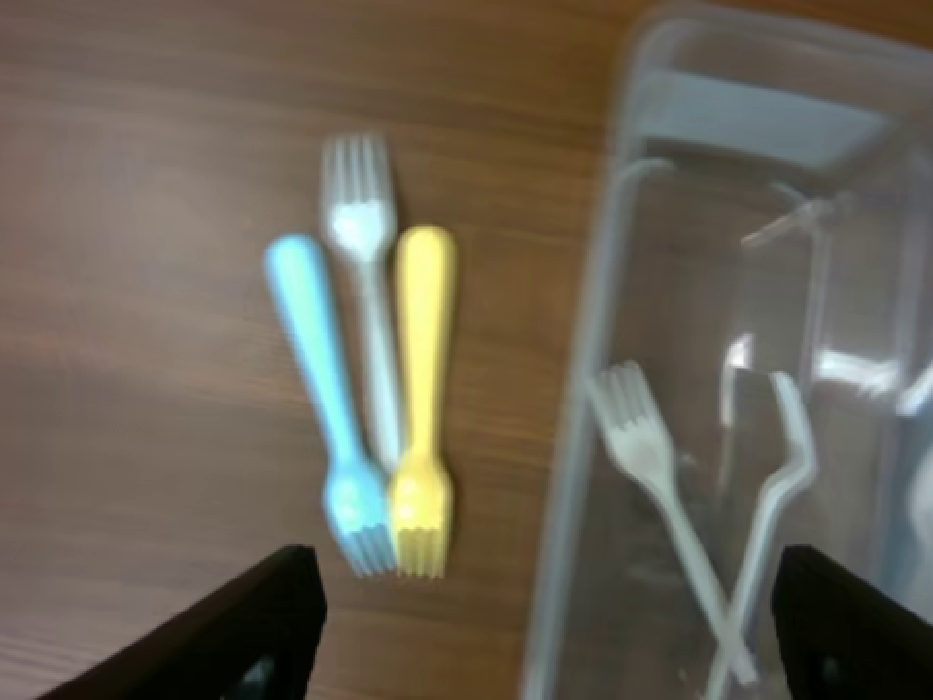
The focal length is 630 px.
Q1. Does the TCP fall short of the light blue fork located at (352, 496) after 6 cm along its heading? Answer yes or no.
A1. yes

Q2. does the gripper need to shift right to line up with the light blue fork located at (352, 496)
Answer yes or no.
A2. no

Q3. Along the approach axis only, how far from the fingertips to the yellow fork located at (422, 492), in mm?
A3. It's 156 mm.

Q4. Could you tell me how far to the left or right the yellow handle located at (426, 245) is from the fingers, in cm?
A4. Close to 5.9 cm to the left.

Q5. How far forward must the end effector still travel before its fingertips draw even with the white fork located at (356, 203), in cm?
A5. About 21.9 cm, forward only.

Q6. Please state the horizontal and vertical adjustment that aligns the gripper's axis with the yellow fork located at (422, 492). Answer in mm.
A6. The alignment correction needed for the yellow fork located at (422, 492) in the end effector's frame is 59 mm to the left and 110 mm down.

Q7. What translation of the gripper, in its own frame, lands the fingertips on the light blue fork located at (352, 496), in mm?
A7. Move 91 mm to the left, 111 mm down and 155 mm forward.

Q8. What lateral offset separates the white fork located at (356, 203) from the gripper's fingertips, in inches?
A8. I'd say 3.6 in to the left.

